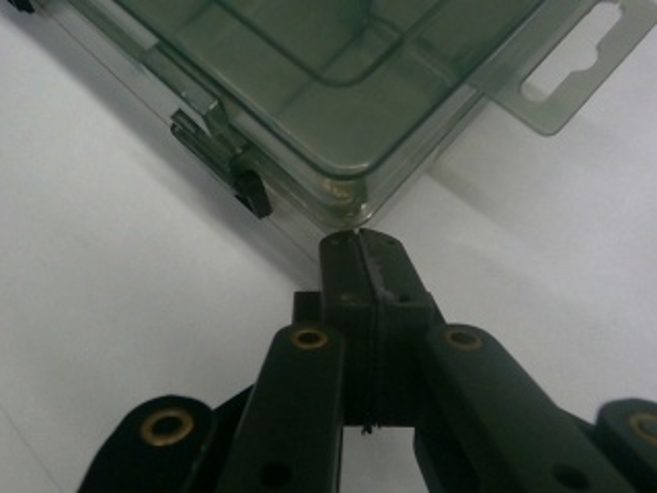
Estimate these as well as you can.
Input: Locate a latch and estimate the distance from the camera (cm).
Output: (220, 140), 10 cm
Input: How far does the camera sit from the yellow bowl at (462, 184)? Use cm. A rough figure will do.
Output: I don't see the yellow bowl anywhere in the frame.
